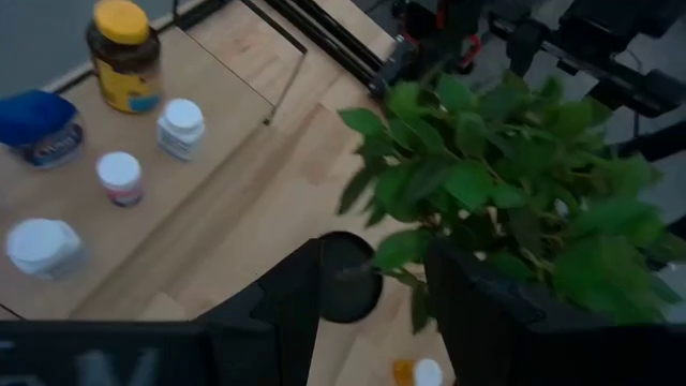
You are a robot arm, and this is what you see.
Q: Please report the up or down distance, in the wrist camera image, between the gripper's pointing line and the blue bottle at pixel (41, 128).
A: Up by 0.3 centimetres.
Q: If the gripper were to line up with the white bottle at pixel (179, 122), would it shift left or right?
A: Left.
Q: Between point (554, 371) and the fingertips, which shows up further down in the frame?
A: Point (554, 371).
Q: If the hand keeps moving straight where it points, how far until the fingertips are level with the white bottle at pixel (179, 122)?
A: Around 30.6 centimetres.
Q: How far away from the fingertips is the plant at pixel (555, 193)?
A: Around 17.5 centimetres.
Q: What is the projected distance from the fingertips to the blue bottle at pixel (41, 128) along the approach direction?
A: Around 24.1 centimetres.
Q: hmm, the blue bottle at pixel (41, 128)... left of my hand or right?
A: Left.
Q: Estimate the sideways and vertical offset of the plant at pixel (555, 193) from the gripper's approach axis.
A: Right by 12.8 centimetres, then down by 2.0 centimetres.
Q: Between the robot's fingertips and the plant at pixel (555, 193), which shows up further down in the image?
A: The robot's fingertips.
